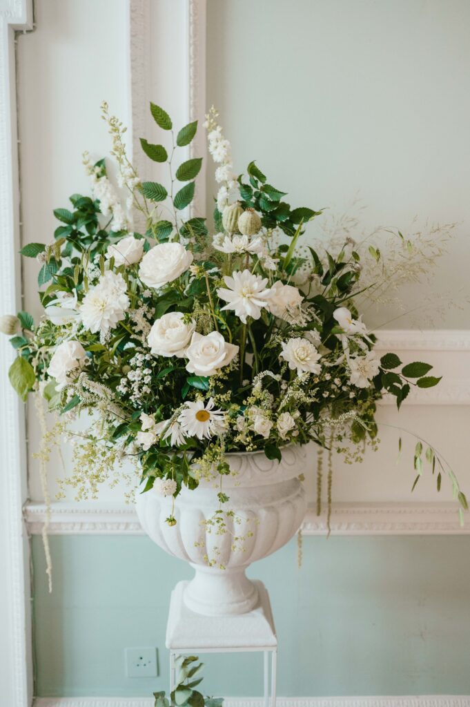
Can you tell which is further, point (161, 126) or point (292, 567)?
point (292, 567)

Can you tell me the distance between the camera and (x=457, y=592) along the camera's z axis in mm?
1757

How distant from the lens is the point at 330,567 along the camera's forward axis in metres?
1.75

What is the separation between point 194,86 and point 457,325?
0.99m

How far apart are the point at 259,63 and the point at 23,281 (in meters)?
0.89

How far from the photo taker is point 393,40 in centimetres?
158

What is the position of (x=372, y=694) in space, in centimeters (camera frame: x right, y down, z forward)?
(42, 104, 178)

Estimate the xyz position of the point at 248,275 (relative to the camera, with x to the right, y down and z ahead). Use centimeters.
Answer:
(3, -15, 114)

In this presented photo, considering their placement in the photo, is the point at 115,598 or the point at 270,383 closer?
the point at 270,383

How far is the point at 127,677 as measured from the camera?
1.76 m

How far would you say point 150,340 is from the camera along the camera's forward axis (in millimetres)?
1137

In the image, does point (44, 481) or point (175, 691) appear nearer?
point (175, 691)

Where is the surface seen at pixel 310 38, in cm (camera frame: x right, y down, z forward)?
(20, -86, 158)

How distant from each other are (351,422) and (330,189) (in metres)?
0.65

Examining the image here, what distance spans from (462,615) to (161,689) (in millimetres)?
939

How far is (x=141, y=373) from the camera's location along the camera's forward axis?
1.19 meters

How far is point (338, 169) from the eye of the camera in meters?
1.62

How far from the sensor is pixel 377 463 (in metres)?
1.72

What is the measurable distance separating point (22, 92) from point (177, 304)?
0.83m

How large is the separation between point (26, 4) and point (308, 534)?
1.64m

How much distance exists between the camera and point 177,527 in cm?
129
